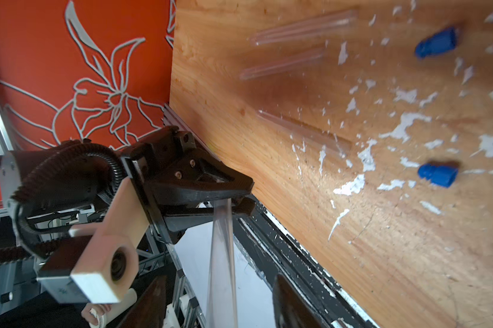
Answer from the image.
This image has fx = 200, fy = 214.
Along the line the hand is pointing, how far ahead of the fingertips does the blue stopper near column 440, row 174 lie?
0.085 m

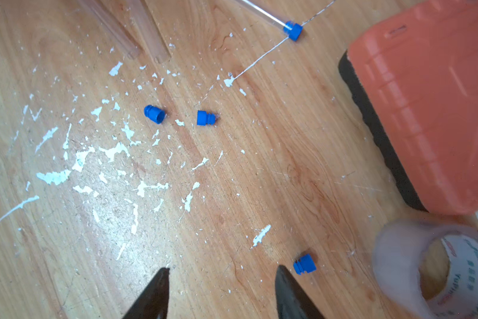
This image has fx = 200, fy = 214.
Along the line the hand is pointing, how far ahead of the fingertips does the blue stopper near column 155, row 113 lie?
0.162 m

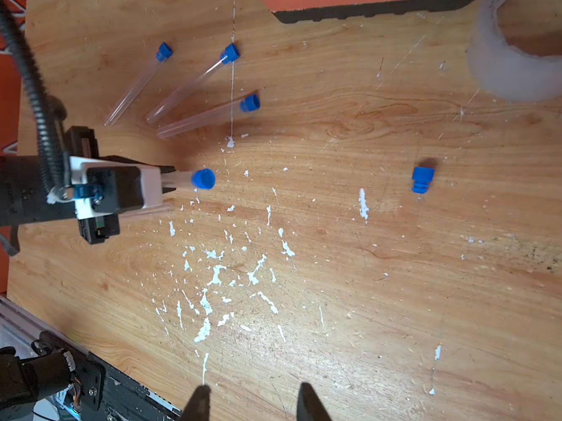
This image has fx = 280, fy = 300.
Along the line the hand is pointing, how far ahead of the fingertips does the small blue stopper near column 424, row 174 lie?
0.180 m

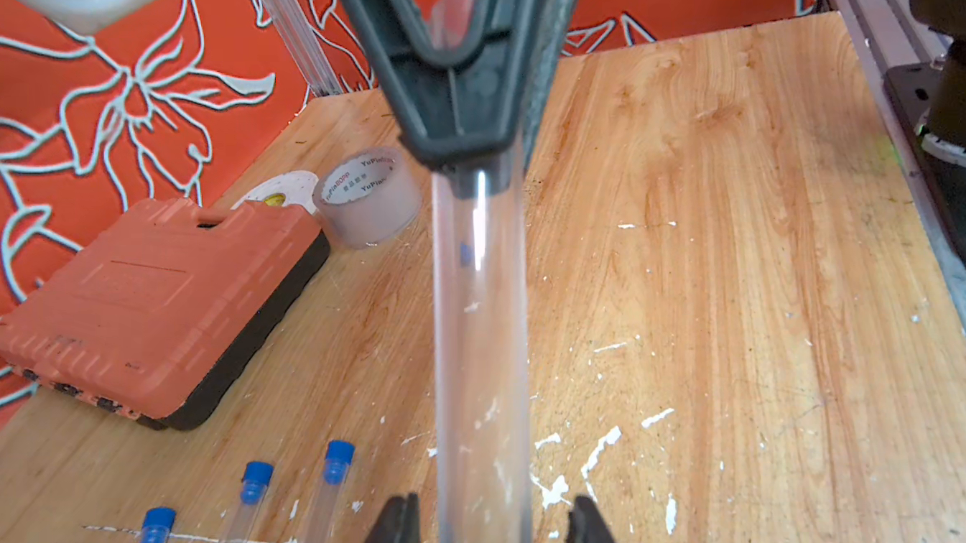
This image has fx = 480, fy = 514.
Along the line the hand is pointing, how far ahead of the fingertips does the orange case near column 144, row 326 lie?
0.248 m

